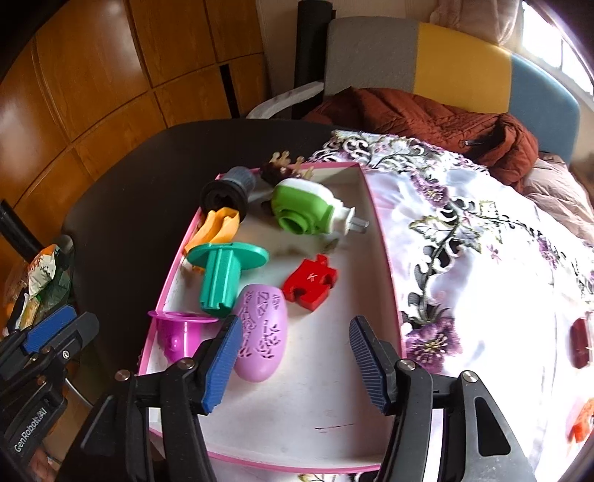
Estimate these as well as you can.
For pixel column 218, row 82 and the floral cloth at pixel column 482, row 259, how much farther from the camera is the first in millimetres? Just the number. 642
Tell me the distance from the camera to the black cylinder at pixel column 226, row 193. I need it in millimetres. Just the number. 231
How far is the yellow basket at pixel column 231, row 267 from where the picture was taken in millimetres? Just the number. can't see any yellow basket
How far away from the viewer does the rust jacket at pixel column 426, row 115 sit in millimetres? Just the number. 502
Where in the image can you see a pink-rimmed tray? column 383, row 261
